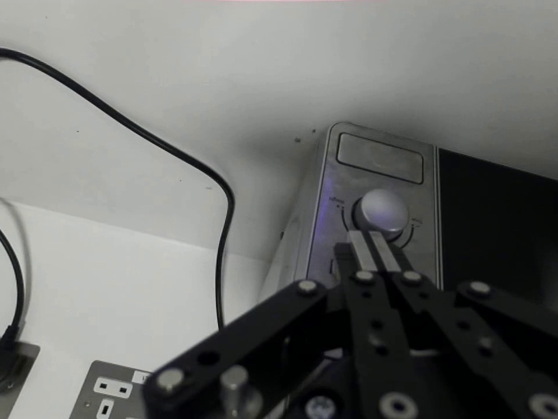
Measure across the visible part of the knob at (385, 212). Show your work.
Actual span ≈ 3.0 cm
Edge pixels: (359, 203), (408, 221)
Span in pixels = √((408 - 359)² + (221 - 203)²) = 52 px
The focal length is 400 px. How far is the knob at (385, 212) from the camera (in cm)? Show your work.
Depth = focal length × actual span / span in pixels = 400 × 3.0 / 52 = 23.1 cm
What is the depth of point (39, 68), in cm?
29.9
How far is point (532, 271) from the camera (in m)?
0.24
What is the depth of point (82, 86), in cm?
31.3
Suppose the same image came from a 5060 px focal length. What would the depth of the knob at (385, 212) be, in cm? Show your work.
Depth = focal length × actual span / span in pixels = 5060 × 3.0 / 52 = 291.9 cm
